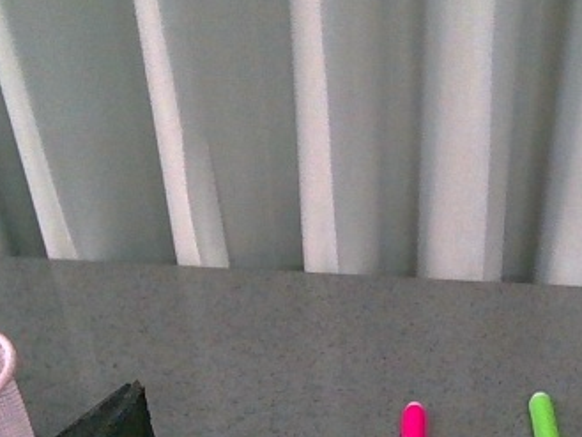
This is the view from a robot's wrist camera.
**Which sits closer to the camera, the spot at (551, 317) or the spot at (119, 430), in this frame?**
spot at (119, 430)

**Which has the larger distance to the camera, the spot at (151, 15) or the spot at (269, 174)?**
spot at (269, 174)

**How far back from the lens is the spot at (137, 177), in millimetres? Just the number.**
709

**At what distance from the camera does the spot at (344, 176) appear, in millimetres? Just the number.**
621

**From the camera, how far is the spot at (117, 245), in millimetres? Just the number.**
734

